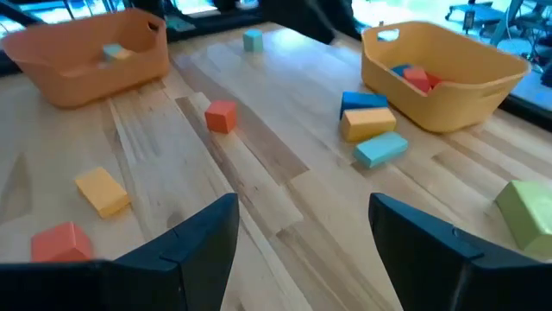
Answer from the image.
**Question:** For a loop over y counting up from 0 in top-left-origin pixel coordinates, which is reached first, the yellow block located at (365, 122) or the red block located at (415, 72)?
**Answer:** the red block

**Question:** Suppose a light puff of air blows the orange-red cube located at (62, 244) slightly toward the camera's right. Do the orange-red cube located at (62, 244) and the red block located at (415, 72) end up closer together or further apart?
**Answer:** closer together

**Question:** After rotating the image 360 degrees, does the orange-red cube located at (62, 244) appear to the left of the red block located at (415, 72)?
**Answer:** yes

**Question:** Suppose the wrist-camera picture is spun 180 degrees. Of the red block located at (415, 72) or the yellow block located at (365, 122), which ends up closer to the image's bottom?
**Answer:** the red block

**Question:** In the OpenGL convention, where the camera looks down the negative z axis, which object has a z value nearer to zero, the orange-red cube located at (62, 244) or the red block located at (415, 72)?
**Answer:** the orange-red cube

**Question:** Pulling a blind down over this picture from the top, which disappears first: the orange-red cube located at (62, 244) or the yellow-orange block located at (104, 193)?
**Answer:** the yellow-orange block

